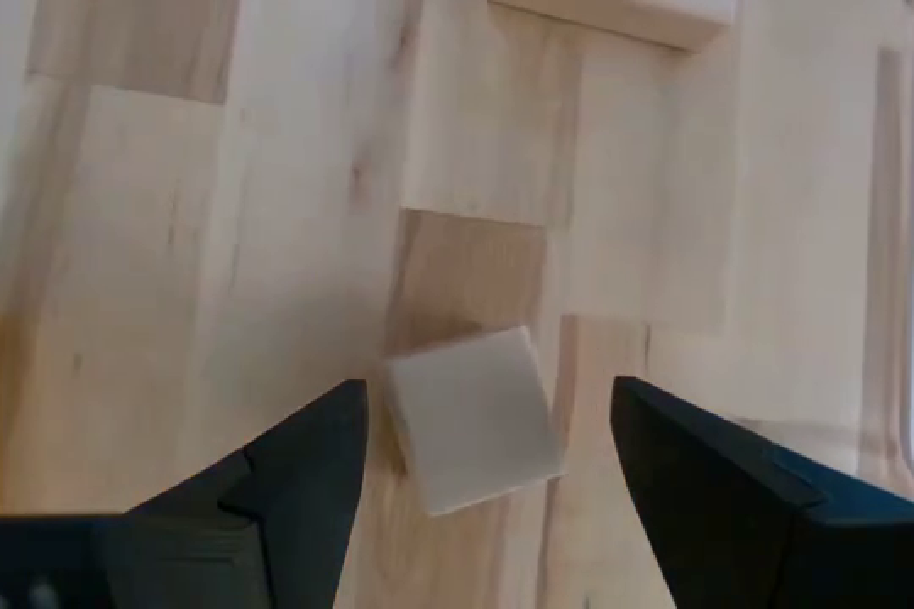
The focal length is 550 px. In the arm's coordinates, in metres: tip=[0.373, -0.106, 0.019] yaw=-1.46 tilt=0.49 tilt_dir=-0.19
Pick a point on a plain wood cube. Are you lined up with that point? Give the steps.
Plain wood cube: at (473, 413)
Where the gripper would land: (494, 398)
Error right in the image ≈ -0.005 m
Error up in the image ≈ -0.002 m
Image right, in the arm's axes = (cos(yaw), sin(yaw)) = (cos(-1.46), sin(-1.46)) = (0.111, -0.994)
Image up, in the arm's axes = (-sin(yaw), cos(yaw)) = (0.994, 0.111)
Move = error right × image right + error up × image up = -0.005 × (0.111, -0.994) + (-0.002) × (0.994, 0.111) = (-0.003, 0.005) m
Target = tip + move = (0.373, -0.106) + (-0.003, 0.005) = (0.370, -0.101) m
Distance to move = √((-0.003)² + 0.005²) = 0.006 m
Lined up (within 0.02 m)? 0.006 < 0.02, so yes
